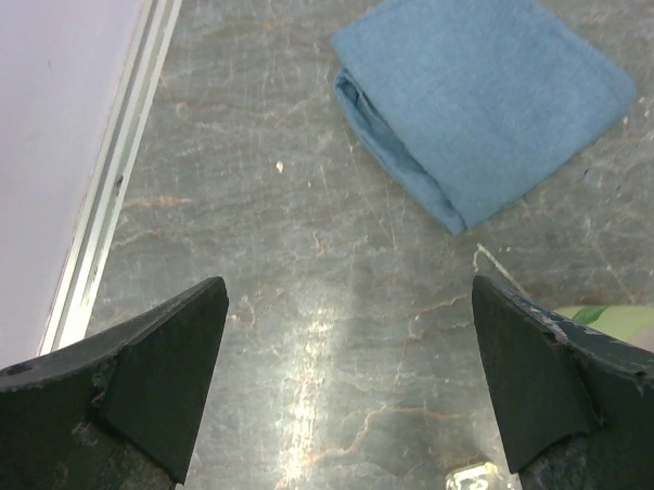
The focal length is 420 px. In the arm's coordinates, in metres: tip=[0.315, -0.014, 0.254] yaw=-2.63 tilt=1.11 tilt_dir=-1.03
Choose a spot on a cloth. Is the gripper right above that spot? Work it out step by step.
Cloth: pixel (478, 90)
Where the gripper would land: (366, 309)
Offset right in the picture: about 0.107 m
Offset up in the picture: about 0.193 m
Picture right, in the arm's axes = (cos(yaw), sin(yaw)) = (cos(-2.63), sin(-2.63)) = (-0.872, -0.490)
Picture up, in the arm's axes = (-sin(yaw), cos(yaw)) = (0.490, -0.872)
Move = offset right * picture right + offset up * picture up = 0.107 * (-0.872, -0.490) + 0.193 * (0.490, -0.872) = (0.001, -0.221) m
Goal = tip + move = (0.315, -0.014) + (0.001, -0.221) = (0.316, -0.235) m
Length of the move = sqrt(0.001^2 + (-0.221)^2) = 0.221 m
Lined up (within 0.02 m)? 0.221 >= 0.02, so no
